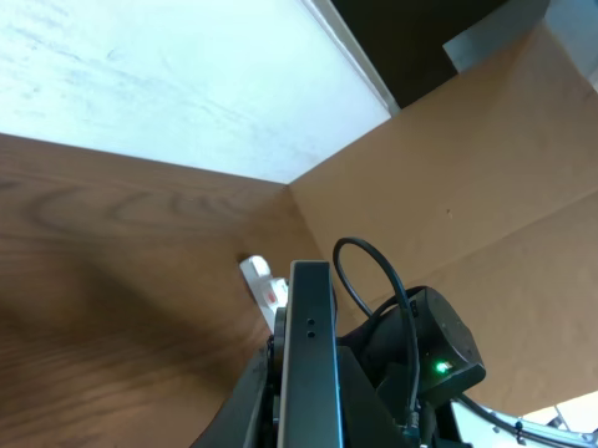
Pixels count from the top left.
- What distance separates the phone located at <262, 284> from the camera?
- 75.0 cm
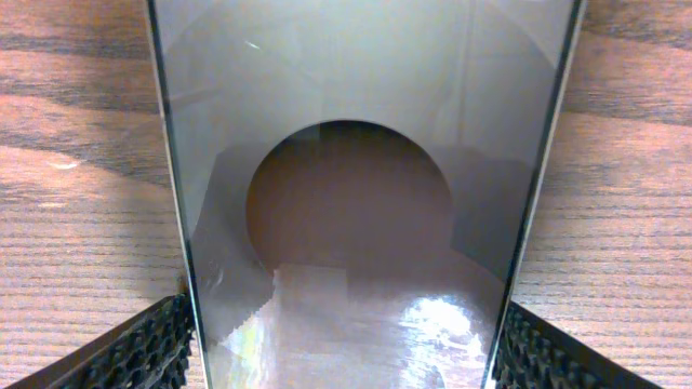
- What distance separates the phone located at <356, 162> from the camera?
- 7.9 cm
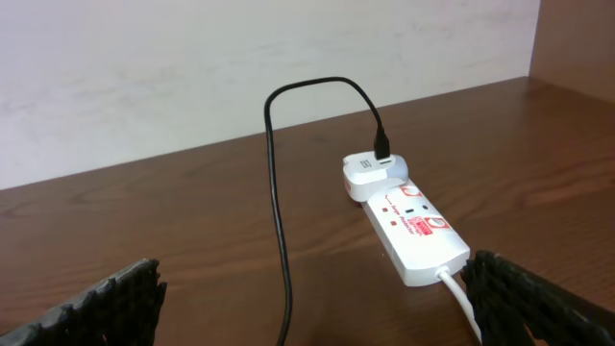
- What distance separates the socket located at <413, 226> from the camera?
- 29.7 cm
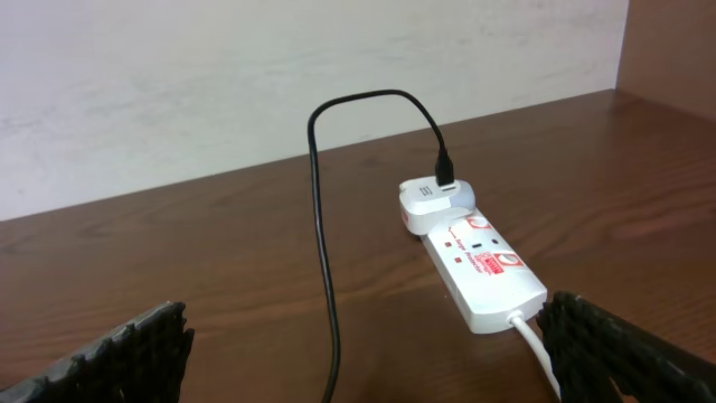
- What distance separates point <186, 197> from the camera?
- 55.4 cm
